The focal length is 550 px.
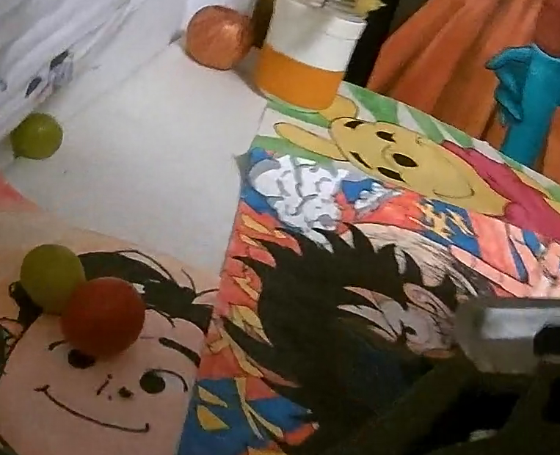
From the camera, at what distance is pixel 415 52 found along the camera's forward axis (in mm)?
752

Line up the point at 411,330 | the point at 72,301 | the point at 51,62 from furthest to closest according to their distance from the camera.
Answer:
the point at 411,330 → the point at 51,62 → the point at 72,301

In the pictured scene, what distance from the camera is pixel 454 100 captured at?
77.8cm

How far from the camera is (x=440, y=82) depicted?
2.521 ft

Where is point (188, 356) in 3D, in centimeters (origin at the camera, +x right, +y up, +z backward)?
(-3.5, -5.1, -20.7)

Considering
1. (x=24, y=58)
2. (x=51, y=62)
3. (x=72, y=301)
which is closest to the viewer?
(x=72, y=301)

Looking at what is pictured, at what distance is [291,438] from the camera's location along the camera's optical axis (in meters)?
0.190

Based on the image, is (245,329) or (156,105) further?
(156,105)

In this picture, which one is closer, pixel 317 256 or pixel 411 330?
pixel 411 330

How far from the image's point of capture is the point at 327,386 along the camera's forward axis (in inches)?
8.69

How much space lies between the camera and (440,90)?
775 millimetres

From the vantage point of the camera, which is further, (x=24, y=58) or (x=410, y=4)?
(x=410, y=4)

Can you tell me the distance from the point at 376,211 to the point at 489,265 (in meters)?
0.087

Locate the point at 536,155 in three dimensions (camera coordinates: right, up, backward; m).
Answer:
(0.416, 0.104, -0.797)

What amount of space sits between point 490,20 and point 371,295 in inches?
23.41

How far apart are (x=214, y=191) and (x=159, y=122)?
3.23 inches

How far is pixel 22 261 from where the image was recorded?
20.7cm

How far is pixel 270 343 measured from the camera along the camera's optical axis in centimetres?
23.0

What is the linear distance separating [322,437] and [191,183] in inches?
6.85

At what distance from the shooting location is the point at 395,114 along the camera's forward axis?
1.799 feet

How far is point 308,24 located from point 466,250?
0.227 metres

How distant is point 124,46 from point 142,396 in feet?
0.966

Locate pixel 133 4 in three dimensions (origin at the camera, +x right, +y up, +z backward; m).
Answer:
(-0.083, 0.131, -0.291)
